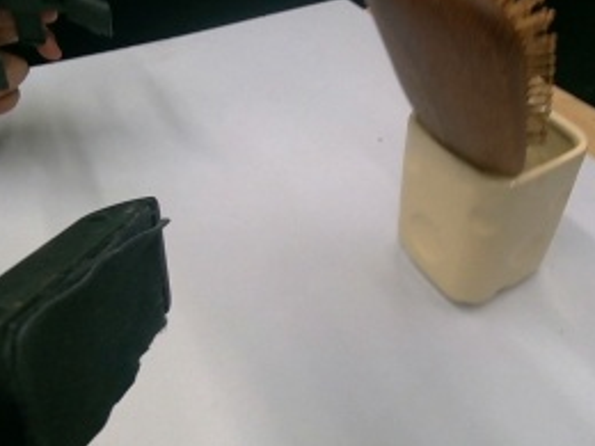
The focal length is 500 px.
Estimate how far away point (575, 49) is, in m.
1.592
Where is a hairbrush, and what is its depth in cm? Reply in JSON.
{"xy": [461, 49], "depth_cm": 17.4}
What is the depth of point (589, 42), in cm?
155.3
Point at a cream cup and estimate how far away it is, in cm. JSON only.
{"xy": [488, 216], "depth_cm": 26.1}
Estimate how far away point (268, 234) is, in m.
0.365
